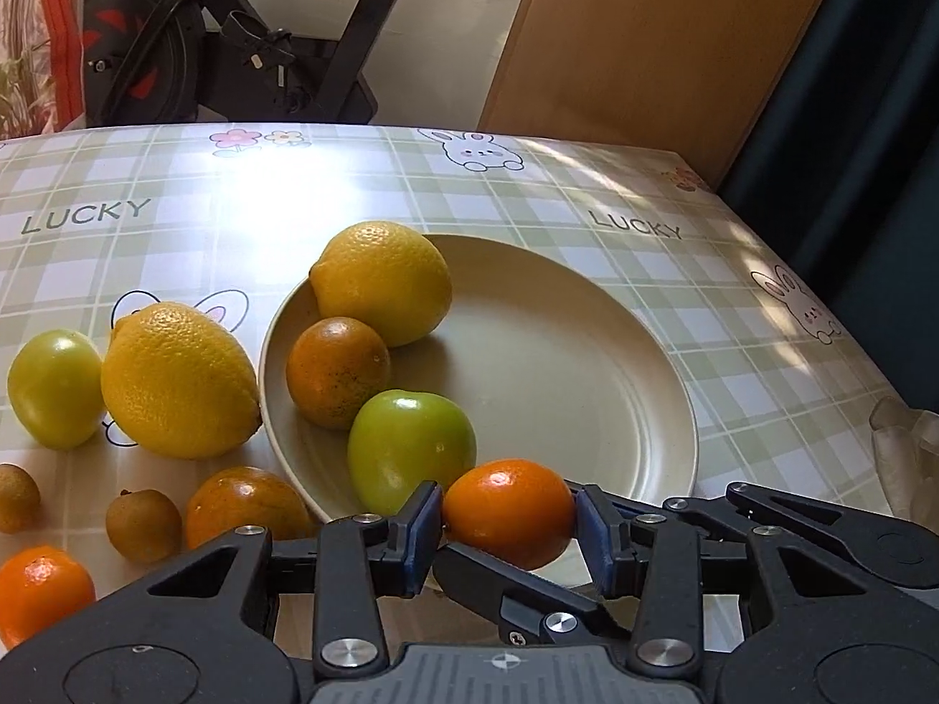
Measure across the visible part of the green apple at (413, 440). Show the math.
Real size ≈ 4.5 cm
Edge pixels: (349, 470), (466, 417)
Apparent size = √((466 − 349)² + (470 − 417)²) = 128 px
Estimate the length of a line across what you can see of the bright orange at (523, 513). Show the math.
Real size ≈ 3.6 cm
Edge pixels: (452, 484), (572, 534)
Apparent size = √((572 − 452)² + (534 − 484)²) = 130 px
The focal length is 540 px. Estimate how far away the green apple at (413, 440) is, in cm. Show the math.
Depth = focal length × real size / apparent size = 540 × 4.5 / 128 = 19.0 cm
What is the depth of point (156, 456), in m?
0.180
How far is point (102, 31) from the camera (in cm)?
73.2
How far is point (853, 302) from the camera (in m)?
0.463
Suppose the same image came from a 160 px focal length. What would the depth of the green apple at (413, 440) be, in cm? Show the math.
Depth = focal length × real size / apparent size = 160 × 4.5 / 128 = 5.6 cm
